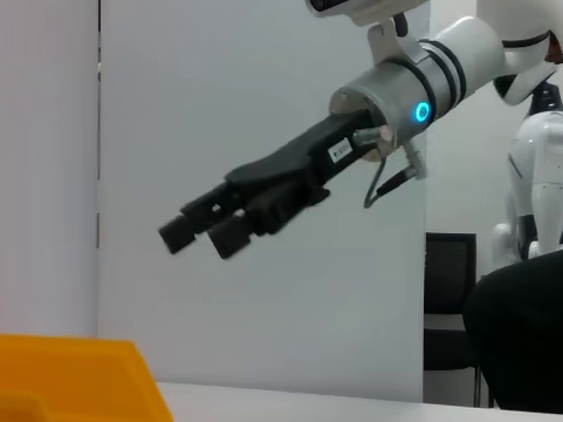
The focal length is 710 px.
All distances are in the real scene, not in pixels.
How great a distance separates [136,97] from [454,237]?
2.052 metres

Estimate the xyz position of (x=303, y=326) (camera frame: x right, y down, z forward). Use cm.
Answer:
(2.6, 13.6, 84.5)

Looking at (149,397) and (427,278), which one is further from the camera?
(427,278)

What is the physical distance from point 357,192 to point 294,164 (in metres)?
0.339

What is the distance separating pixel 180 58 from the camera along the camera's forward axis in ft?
2.811

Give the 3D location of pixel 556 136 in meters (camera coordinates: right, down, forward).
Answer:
(0.714, -0.194, 1.864)

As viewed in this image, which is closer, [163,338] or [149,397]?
[149,397]

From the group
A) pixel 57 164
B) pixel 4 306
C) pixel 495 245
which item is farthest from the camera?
pixel 495 245

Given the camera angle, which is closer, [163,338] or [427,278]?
[163,338]

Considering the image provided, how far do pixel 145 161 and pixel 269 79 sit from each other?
7.20 inches

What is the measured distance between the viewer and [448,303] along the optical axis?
2728 millimetres

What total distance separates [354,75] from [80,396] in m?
0.461

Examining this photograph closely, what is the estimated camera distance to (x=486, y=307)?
1245 mm

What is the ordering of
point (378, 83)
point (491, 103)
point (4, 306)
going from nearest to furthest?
point (378, 83) → point (4, 306) → point (491, 103)

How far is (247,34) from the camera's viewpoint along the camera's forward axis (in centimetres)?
83.9

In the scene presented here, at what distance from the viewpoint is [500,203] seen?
2.753 m

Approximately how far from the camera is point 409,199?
81.3 cm

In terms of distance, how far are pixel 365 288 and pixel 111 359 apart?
356mm

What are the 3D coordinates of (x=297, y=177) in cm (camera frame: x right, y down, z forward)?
(1.1, -2.3, 49.4)

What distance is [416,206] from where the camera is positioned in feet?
2.663

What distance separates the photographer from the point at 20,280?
0.735m

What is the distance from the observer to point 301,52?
0.828 m

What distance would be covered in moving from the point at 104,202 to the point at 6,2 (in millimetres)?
275
